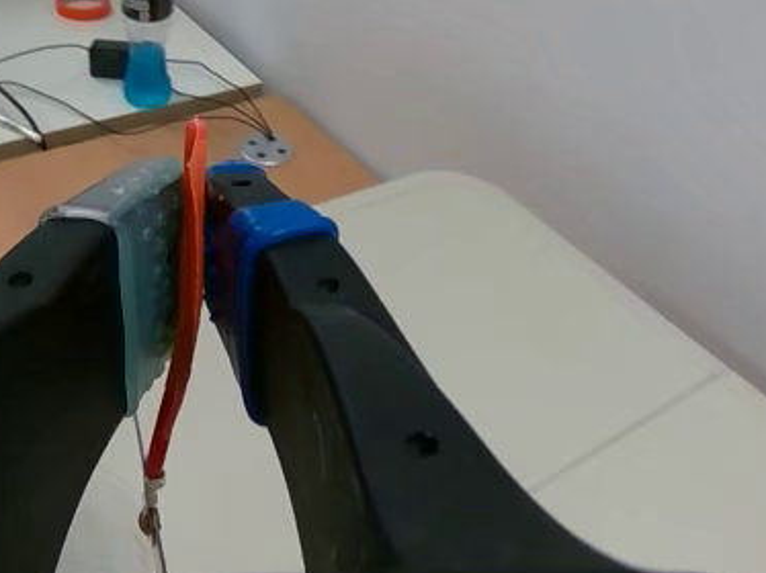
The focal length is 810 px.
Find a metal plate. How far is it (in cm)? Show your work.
Pixel: (279, 148)
Endpoints: (240, 151), (293, 151)
Size in the image = 293 - 240 = 53 px
Real size ≈ 7.2 cm
Depth = focal length × real size / size in the image = 810 × 7.2 / 53 = 110.0 cm
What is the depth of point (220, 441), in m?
0.471
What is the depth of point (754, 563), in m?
0.436
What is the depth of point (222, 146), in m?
1.081
